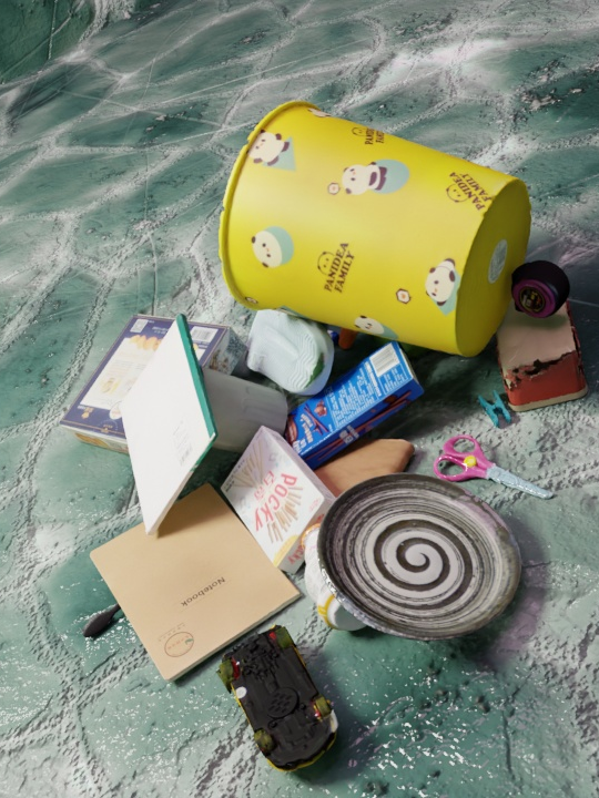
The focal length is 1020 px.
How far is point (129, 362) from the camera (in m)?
1.229
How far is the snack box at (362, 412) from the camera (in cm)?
108.9
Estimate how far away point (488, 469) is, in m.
0.988
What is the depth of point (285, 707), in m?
0.833
